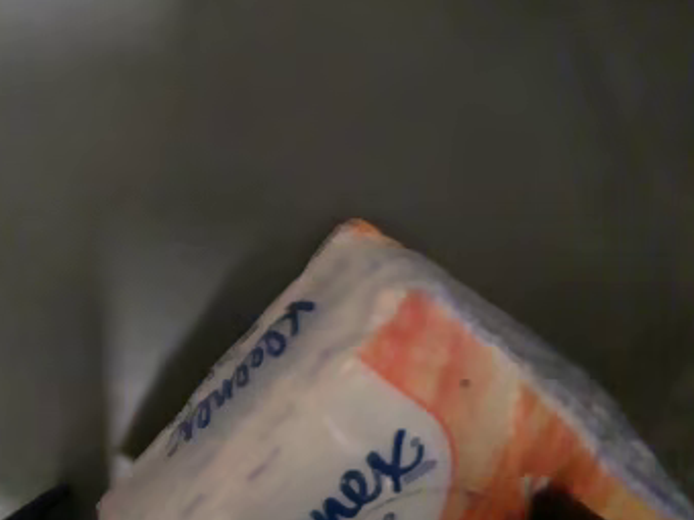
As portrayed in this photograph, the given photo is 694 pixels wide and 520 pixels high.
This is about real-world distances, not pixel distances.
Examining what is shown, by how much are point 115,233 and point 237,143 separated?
19 mm

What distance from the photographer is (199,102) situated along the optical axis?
80mm

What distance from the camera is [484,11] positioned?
0.09 metres

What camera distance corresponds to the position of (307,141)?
8.5 cm

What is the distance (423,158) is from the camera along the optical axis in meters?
0.09

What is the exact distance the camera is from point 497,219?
95mm

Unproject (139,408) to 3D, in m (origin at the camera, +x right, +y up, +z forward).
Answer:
(-0.029, -0.021, 0.090)

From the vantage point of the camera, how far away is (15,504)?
0.09 m

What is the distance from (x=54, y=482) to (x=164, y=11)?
0.07 metres

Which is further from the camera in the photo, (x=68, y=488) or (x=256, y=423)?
(x=68, y=488)

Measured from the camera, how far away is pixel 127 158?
8.0cm

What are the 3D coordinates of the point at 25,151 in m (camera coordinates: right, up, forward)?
(-0.038, 0.013, 0.077)

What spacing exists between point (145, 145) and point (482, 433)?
0.05 m

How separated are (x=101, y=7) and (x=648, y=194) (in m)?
0.08

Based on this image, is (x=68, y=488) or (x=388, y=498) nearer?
(x=388, y=498)

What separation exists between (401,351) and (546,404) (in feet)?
0.06

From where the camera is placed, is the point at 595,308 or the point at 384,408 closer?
the point at 384,408

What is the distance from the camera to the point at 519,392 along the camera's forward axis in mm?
74

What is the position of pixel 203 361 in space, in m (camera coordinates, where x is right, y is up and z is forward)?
(-0.020, -0.014, 0.091)

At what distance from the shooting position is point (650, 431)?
0.12 metres
